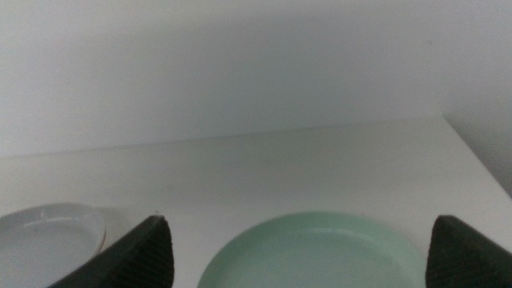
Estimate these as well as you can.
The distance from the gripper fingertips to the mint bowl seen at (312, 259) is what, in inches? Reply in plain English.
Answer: My estimate: 10.9 in.
